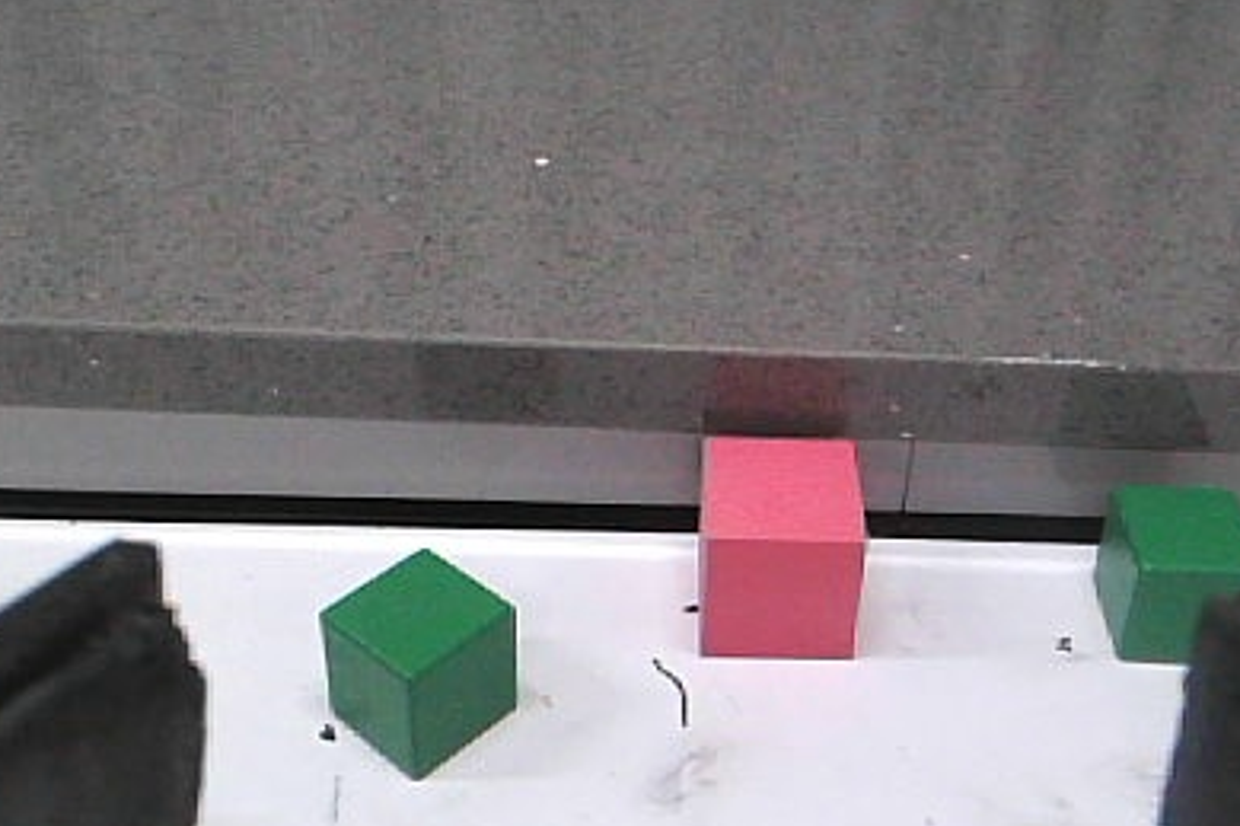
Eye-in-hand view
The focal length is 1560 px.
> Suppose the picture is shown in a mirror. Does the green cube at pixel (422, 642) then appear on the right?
Yes.
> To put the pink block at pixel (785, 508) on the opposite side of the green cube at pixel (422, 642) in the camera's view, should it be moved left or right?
Left.
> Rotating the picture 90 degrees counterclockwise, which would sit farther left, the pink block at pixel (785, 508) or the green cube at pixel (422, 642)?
The pink block.
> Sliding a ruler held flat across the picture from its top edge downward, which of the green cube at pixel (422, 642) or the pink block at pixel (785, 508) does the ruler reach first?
The pink block.
